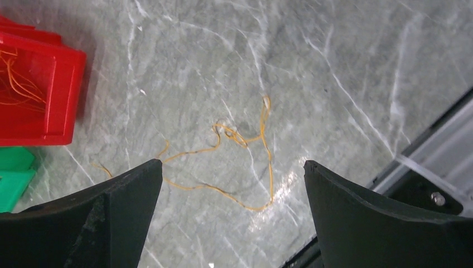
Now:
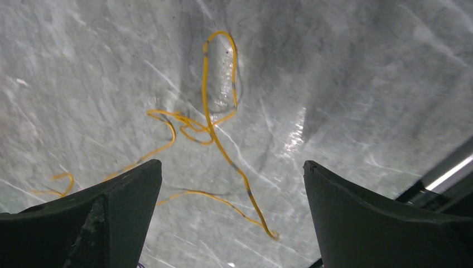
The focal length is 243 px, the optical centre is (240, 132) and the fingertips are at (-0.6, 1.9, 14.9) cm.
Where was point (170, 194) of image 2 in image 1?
[194, 186]
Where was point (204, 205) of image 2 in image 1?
[214, 200]
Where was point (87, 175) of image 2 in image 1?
[140, 160]
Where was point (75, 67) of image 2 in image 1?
[180, 92]
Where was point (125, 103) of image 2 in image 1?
[198, 118]
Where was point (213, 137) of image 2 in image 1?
[241, 150]
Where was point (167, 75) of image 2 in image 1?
[230, 109]
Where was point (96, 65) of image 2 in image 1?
[193, 94]
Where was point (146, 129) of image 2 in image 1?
[202, 136]
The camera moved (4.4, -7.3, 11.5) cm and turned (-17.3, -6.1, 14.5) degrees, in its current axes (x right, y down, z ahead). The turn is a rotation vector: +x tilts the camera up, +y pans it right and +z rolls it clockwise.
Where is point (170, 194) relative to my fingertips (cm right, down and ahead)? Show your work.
In image 1: (194, 186)
Lens distortion: small
Corrected for the turn = (194, 186) rotated by (17.3, 6.1, -14.5) degrees = (226, 118)
Disparity in y = 118 − 194 = -76 px
Pixels from centre = 118 − 132 = -14 px
Depth = (focal length × move down − pixels from centre × move ahead) / disparity = (243 × (-7.3) − (-14) × 11.5) / (-76) = (-1773.9 − (-161)) / (-76) = -1612.9 / (-76) = 21.2 cm
Right of the camera = (x − centre x) × depth / focal length = (170 − 240) × 21.2 / 243 = -6.1 cm
Down from the camera = (y − centre y) × depth / focal length = (194 − 132) × 21.2 / 243 = 5.4 cm
Offset = (right, down, depth) − fingertips = (-6.1, 5.4, 21.2) − (-0.6, 1.9, 14.9) = (-5.5, 3.5, 6.3) cm
Between the fingers? no
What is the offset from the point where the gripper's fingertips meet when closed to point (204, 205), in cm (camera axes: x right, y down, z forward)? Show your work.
In image 1: (214, 200)
Lens distortion: small
Corrected for the turn = (214, 200) rotated by (17.3, 6.1, -14.5) degrees = (248, 126)
Disparity in y = 126 − 205 = -79 px
Pixels from centre = 126 − 132 = -6 px
Depth = (focal length × move down − pixels from centre × move ahead) / disparity = (243 × (-7.3) − (-6) × 11.5) / (-79) = (-1773.9 − (-69)) / (-79) = -1704.9 / (-79) = 21.6 cm
Right of the camera = (x − centre x) × depth / focal length = (204 − 240) × 21.6 / 243 = -3.2 cm
Down from the camera = (y − centre y) × depth / focal length = (205 − 132) × 21.6 / 243 = 6.5 cm
Offset = (right, down, depth) − fingertips = (-3.2, 6.5, 21.6) − (-0.6, 1.9, 14.9) = (-2.6, 4.6, 6.7) cm
Between the fingers? no
